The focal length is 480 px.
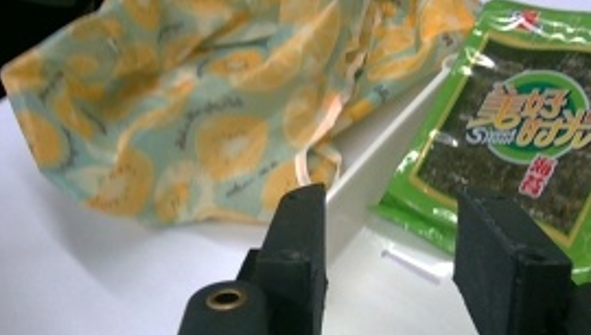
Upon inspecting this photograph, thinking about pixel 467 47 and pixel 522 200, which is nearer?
pixel 522 200

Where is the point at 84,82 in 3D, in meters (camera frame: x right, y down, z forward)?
(-0.142, -0.058, 0.346)

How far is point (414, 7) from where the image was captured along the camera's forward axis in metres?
0.325

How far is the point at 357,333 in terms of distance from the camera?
0.218m

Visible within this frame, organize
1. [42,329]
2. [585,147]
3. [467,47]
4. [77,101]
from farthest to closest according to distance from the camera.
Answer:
[77,101] > [42,329] > [467,47] > [585,147]

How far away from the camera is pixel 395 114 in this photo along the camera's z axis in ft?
0.981

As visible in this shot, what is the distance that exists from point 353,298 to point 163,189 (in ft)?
0.437

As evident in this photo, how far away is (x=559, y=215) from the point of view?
197mm

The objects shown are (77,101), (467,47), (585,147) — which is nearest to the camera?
(585,147)

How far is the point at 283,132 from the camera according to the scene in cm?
27.2

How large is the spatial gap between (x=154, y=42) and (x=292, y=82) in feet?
0.521

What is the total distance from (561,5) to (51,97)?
36.1cm

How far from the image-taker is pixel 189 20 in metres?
0.389

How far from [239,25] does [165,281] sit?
213 millimetres

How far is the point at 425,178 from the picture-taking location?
0.240 meters

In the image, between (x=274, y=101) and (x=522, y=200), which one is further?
(x=274, y=101)

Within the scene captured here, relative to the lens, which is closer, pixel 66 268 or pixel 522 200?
pixel 522 200

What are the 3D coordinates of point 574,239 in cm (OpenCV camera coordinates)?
(11.9, 3.1, 19.0)

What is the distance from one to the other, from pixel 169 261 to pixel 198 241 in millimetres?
20

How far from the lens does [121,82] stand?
364 mm

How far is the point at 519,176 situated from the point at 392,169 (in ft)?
0.223

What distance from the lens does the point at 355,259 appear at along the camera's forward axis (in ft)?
0.807

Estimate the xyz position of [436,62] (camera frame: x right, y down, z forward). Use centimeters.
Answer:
(9.0, -6.6, 29.6)
